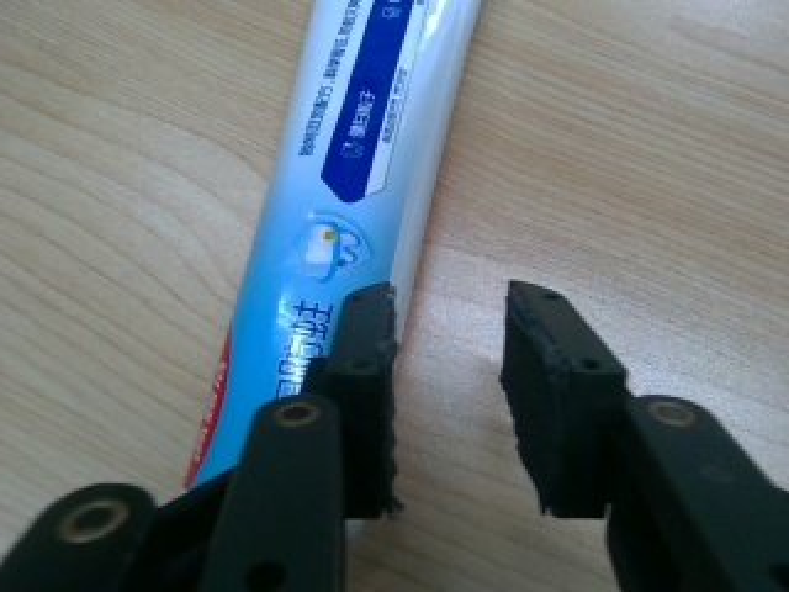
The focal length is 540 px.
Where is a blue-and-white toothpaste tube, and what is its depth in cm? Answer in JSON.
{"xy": [336, 242], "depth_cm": 11.5}
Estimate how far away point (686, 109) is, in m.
0.153
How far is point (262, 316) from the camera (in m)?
0.113
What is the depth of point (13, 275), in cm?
15.7
